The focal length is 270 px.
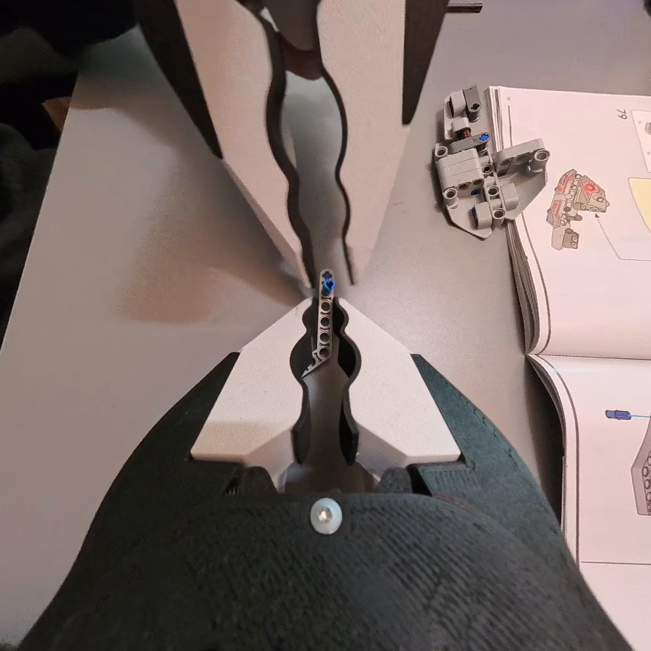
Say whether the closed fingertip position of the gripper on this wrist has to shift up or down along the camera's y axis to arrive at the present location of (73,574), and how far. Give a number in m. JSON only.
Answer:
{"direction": "down", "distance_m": 0.056}

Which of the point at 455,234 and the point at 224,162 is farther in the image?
the point at 455,234

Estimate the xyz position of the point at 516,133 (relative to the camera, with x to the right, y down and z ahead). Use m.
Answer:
(0.130, -0.131, 0.185)

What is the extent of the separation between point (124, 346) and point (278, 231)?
0.354 ft

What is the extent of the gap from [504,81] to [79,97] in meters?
0.309

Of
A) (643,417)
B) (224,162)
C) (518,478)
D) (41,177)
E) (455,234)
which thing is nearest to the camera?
(518,478)

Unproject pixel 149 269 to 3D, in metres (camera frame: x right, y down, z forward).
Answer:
(-0.103, -0.033, 0.160)

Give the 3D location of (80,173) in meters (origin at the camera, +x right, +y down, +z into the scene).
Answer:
(-0.159, -0.099, 0.177)

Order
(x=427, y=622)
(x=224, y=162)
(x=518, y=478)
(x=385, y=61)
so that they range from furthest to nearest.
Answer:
(x=224, y=162)
(x=385, y=61)
(x=518, y=478)
(x=427, y=622)

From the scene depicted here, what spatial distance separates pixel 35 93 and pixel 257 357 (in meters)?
0.378

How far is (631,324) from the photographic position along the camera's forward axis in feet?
0.462

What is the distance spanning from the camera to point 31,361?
145 millimetres

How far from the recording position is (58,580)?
0.391 feet

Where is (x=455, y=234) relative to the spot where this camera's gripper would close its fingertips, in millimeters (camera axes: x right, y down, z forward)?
(81, -42, 17)

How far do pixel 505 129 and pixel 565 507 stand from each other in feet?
0.739

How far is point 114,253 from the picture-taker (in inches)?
6.40

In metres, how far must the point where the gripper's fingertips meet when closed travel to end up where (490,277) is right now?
0.099

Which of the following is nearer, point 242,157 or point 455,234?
point 242,157

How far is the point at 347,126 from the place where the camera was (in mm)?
93

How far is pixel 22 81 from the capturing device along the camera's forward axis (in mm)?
246

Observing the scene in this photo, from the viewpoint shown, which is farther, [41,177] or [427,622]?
[41,177]

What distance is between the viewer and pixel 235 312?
0.154 m

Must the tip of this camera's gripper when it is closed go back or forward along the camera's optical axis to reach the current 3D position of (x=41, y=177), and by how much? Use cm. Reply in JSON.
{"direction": "forward", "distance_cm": 4.1}

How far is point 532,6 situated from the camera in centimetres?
22.7

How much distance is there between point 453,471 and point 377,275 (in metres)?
0.118

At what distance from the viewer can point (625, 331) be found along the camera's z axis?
0.141 meters

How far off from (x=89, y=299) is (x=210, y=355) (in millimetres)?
79
